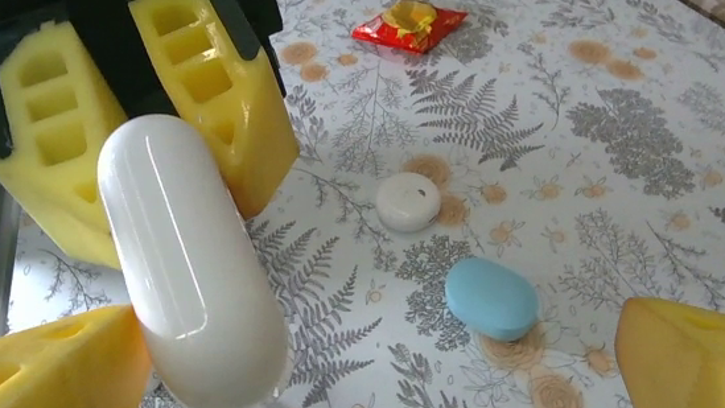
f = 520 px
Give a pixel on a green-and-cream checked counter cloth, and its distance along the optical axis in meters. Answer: No green-and-cream checked counter cloth in view, so I can't say.
how far r the fingers from the blue case
[meters] No need to be exact. Answer: About 0.25 metres.
In 3D, how far are the fingertips from the round disc (meters)? No need to be exact. Answer: That's about 0.29 metres.
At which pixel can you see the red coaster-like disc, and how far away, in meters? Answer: The camera can't see the red coaster-like disc from here.
